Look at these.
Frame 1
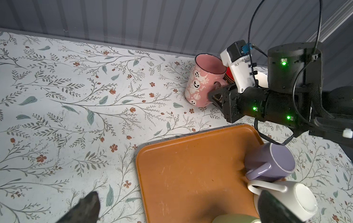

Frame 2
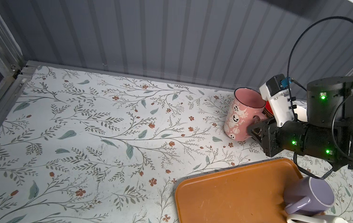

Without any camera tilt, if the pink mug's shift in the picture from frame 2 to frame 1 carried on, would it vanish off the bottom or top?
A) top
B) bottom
A
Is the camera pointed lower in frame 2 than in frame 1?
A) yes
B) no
B
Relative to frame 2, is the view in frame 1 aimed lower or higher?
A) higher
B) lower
B
